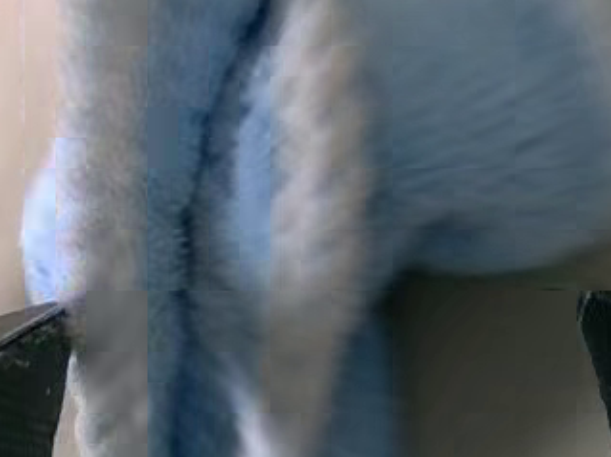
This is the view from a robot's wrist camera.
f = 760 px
**Give me the depth of the spot at pixel [184, 121]. (in millimeters)**
Estimated at 95 mm.

**How far away from the viewer does the spot at pixel [292, 249] sit? (in millimeters)**
It's roughly 88 mm from the lens.

**Please tell me the depth of the spot at pixel [161, 39] as seen from the camera. (in millimeters)**
The depth is 91 mm.

**I'd like the distance from the camera to the spot at pixel [569, 111]. (in millimeters)**
That's 96 mm.

**Compute the norm of the vector from the spot at pixel [184, 121] to the spot at pixel [569, 111]. (in millimeters)**
It's about 48 mm.

